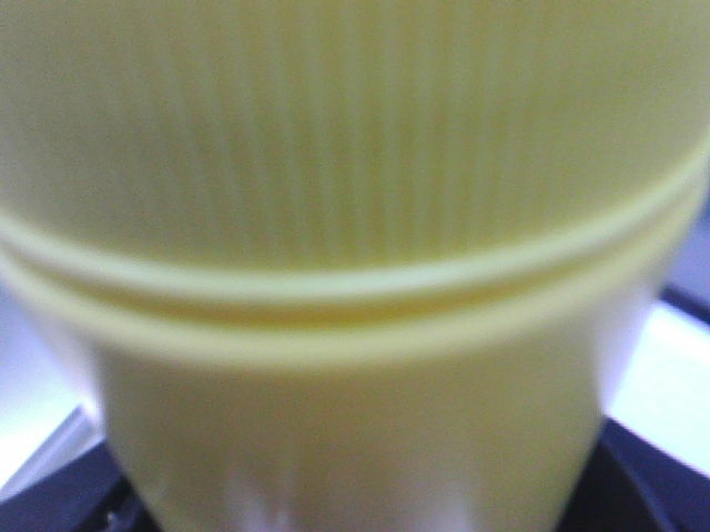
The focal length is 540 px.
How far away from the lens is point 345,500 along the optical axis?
0.076 metres

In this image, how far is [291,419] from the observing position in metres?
0.093

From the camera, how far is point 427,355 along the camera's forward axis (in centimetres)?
12.7

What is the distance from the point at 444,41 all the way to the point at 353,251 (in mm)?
67

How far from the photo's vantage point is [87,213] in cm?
12.9

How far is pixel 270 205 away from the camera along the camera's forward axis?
11.1 cm

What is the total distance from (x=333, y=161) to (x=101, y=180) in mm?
61

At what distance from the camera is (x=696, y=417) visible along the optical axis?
0.262 m

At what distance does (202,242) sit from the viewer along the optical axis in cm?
17.3

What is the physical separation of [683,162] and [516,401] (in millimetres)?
180

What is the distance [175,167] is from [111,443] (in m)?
0.104

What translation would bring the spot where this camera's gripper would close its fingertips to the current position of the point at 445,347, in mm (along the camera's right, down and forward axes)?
(22, -7, 29)

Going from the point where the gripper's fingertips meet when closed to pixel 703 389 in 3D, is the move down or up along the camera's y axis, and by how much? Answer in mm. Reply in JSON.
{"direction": "down", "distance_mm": 36}

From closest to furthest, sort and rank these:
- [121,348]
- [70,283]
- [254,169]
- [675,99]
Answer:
[121,348] → [254,169] → [70,283] → [675,99]

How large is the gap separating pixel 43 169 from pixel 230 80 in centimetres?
4.5

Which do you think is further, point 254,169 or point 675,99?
point 675,99

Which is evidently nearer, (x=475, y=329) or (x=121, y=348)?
(x=121, y=348)

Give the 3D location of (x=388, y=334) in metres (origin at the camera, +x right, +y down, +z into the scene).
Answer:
(0.008, 0.018, 0.124)

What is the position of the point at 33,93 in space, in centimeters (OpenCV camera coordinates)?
(-5.5, -2.7, 9.5)

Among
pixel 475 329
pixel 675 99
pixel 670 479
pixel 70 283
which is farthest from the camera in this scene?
pixel 675 99

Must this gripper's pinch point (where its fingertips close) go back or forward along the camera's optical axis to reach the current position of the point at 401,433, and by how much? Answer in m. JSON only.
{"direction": "back", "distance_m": 0.023}

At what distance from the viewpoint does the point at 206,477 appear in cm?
7.4

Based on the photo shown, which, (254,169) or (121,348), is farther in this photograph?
(254,169)

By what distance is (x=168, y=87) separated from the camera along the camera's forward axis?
0.441 feet

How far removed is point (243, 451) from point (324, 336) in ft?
0.074

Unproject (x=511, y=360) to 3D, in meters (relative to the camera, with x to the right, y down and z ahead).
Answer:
(0.047, 0.032, 0.160)

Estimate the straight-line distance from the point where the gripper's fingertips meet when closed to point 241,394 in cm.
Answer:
2.9
